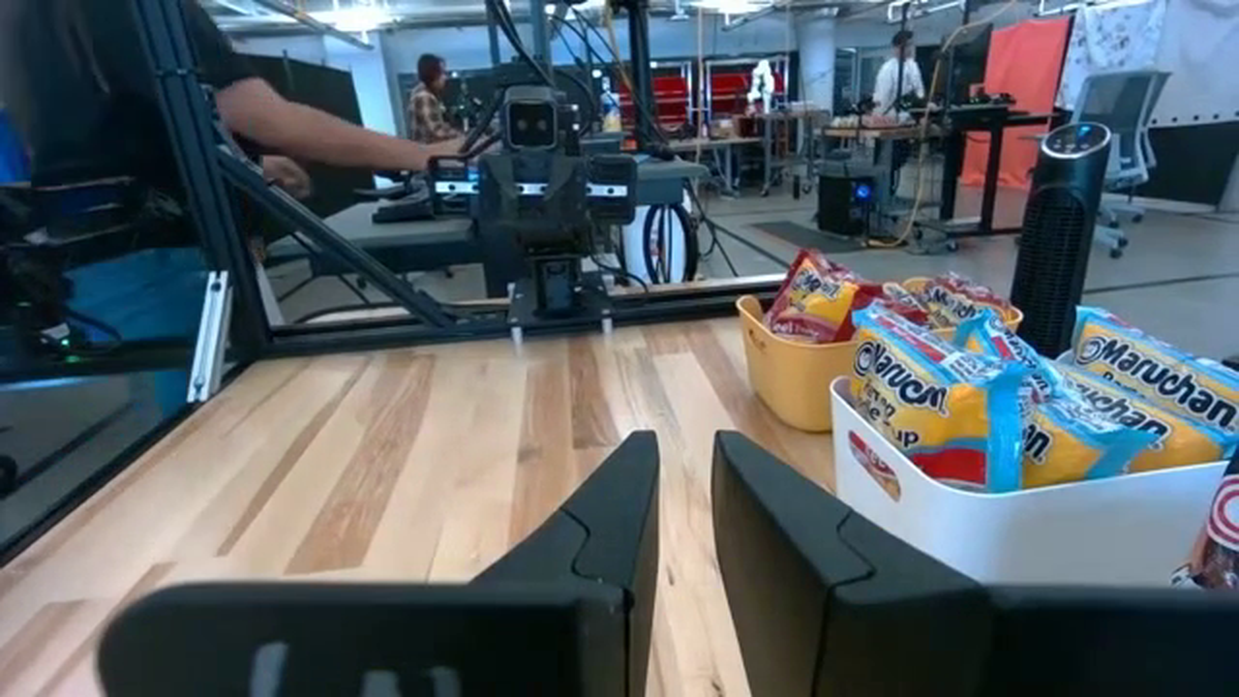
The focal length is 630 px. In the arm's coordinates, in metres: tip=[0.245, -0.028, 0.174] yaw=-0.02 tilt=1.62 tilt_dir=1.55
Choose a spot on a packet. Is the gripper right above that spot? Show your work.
Packet: pixel (1181, 380)
Going straight down, the gripper lands: below the picture
Gap right in the picture ≈ 0.226 m
Gap up in the picture ≈ 0.154 m
Picture right, in the arm's axes = (cos(yaw), sin(yaw)) = (cos(-0.02), sin(-0.02)) = (1.000, -0.020)
Picture up, in the arm's axes = (-sin(yaw), cos(yaw)) = (0.020, 1.000)
Move = gap right * picture right + gap up * picture up = 0.226 * (1.000, -0.020) + 0.154 * (0.020, 1.000) = (0.229, 0.149) m
Target = tip + move = (0.245, -0.028) + (0.229, 0.149) = (0.474, 0.121) m
Length of the move = sqrt(0.229^2 + 0.149^2) = 0.273 m
Lined up (within 0.02 m)? 0.273 >= 0.02, so no
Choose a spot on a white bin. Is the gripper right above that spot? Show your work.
White bin: pixel (1090, 533)
Going straight down, the gripper lands: below the picture
Gap right in the picture ≈ 0.182 m
Gap up in the picture ≈ 0.134 m
Picture right, in the arm's axes = (cos(yaw), sin(yaw)) = (cos(-0.02), sin(-0.02)) = (1.000, -0.020)
Picture up, in the arm's axes = (-sin(yaw), cos(yaw)) = (0.020, 1.000)
Move = gap right * picture right + gap up * picture up = 0.182 * (1.000, -0.020) + 0.134 * (0.020, 1.000) = (0.185, 0.130) m
Target = tip + move = (0.245, -0.028) + (0.185, 0.130) = (0.430, 0.102) m
Length of the move = sqrt(0.185^2 + 0.130^2) = 0.226 m
Lined up (within 0.02 m)? 0.226 >= 0.02, so no
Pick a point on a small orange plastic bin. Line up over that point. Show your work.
Small orange plastic bin: pixel (794, 368)
Going straight down, the gripper lands: below the picture
Gap right in the picture ≈ 0.108 m
Gap up in the picture ≈ 0.347 m
Picture right, in the arm's axes = (cos(yaw), sin(yaw)) = (cos(-0.02), sin(-0.02)) = (1.000, -0.020)
Picture up, in the arm's axes = (-sin(yaw), cos(yaw)) = (0.020, 1.000)
Move = gap right * picture right + gap up * picture up = 0.108 * (1.000, -0.020) + 0.347 * (0.020, 1.000) = (0.115, 0.345) m
Target = tip + move = (0.245, -0.028) + (0.115, 0.345) = (0.360, 0.317) m
Length of the move = sqrt(0.115^2 + 0.345^2) = 0.364 m
Lined up to begin with (within 0.02 m)? 0.364 >= 0.02, so no
